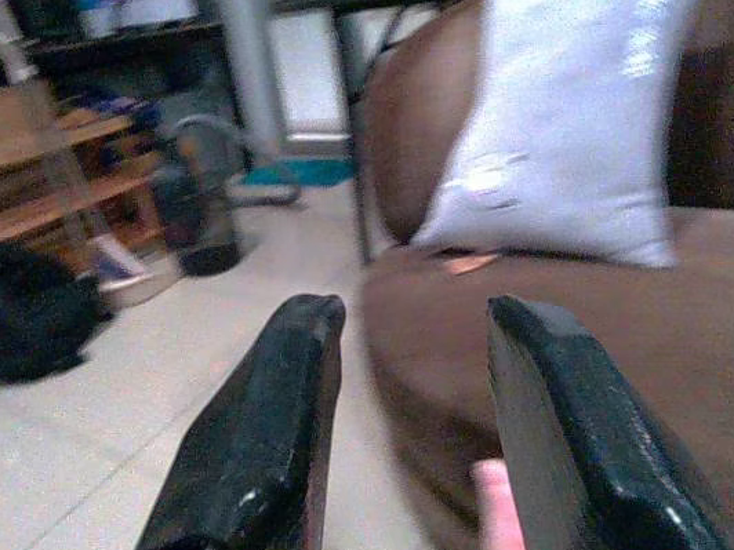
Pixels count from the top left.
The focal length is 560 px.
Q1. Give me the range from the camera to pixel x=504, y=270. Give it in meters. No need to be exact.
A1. Approximately 0.63 m.

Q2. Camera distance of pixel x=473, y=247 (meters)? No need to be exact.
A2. It's roughly 0.67 m from the lens.

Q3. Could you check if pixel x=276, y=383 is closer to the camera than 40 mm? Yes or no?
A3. No

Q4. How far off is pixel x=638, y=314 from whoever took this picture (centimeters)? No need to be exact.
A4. 52 cm from the camera.

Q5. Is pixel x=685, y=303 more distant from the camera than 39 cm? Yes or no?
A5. Yes

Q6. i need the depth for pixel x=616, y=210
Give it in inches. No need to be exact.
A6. 23 in or so.

